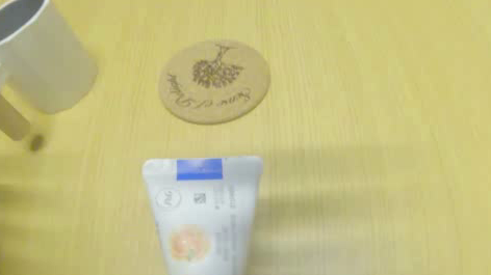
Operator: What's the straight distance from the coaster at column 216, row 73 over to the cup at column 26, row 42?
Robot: 15.4cm
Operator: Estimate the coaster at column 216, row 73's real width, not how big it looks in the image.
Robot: 9.0cm
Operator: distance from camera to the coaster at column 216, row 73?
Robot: 26.8cm
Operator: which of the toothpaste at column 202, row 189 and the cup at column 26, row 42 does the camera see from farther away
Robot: The cup
